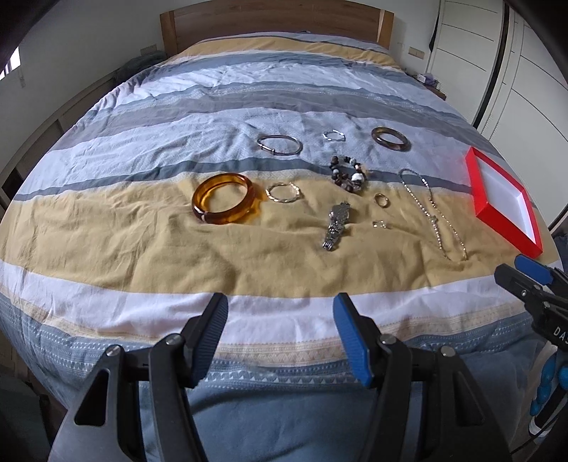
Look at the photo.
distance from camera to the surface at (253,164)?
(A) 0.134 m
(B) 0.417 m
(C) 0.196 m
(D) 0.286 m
D

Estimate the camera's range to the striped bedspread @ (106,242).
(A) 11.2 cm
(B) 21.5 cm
B

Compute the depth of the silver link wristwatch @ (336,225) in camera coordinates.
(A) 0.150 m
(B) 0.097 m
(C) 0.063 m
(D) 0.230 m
D

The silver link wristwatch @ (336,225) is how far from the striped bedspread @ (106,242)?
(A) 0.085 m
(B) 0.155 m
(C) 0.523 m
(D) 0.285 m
D

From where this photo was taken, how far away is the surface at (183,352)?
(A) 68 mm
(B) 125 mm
A

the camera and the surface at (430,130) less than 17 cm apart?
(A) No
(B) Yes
A

